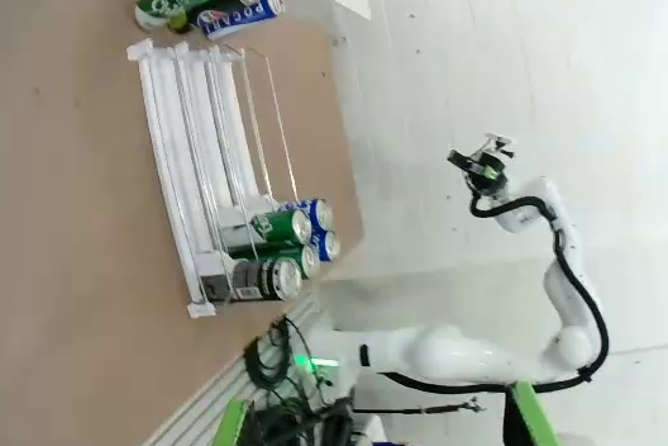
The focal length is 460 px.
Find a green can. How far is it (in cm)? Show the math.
Position in the image: (276, 229)
Opposite edges: (264, 214), (269, 249)
Size in the image = sqrt((269 - 264)^2 + (249 - 214)^2) = 35 px
True size: about 5.0 cm
Distance from the camera = focal length * true size / size in the image = 460 * 5.0 / 35 = 65.7 cm
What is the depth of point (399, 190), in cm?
218.4
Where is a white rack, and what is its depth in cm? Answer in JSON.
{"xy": [211, 191], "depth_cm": 64.3}
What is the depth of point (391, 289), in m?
2.337
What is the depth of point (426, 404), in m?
2.450
